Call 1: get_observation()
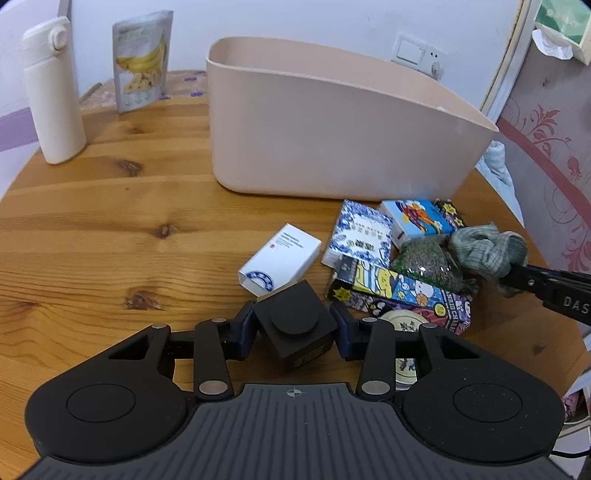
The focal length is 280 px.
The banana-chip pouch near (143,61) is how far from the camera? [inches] approximately 11.8 in
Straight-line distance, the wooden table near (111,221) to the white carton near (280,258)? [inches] approximately 6.0 in
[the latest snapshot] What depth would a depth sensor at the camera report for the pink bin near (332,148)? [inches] approximately 8.2 in
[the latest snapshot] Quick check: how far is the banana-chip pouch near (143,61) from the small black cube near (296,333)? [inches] approximately 16.9 in
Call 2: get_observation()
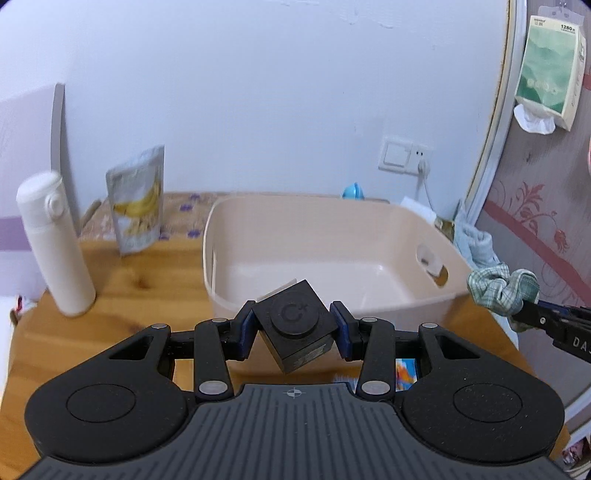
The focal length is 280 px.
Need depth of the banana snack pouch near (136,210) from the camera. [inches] approximately 14.8 in
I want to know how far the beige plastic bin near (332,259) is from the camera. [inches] approximately 17.3 in
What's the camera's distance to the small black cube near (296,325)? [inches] approximately 4.6 in
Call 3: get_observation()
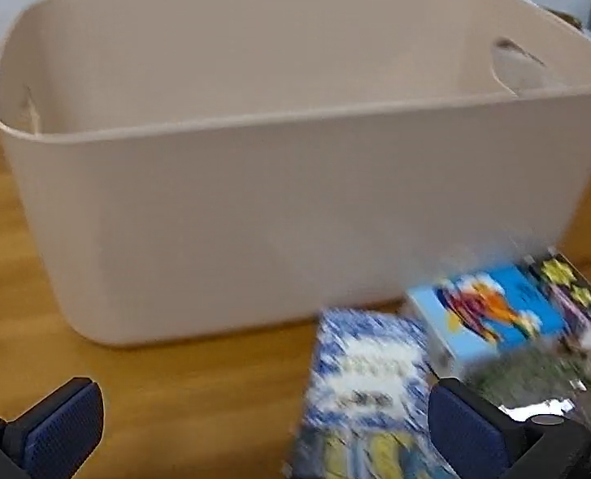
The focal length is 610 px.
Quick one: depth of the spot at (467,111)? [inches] approximately 8.6 in
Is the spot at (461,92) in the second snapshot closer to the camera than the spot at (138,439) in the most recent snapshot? no
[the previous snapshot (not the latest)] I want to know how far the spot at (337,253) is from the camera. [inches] approximately 17.2 in
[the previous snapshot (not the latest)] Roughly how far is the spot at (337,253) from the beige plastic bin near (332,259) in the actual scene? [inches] approximately 0.5 in
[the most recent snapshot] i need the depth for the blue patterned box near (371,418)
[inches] approximately 8.8 in
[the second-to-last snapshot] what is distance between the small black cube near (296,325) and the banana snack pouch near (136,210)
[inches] approximately 14.5 in
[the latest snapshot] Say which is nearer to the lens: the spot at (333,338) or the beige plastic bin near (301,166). the beige plastic bin near (301,166)
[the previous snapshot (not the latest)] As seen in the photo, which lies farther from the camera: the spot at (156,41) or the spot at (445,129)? the spot at (445,129)
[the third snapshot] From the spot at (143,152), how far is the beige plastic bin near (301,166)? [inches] approximately 2.2 in
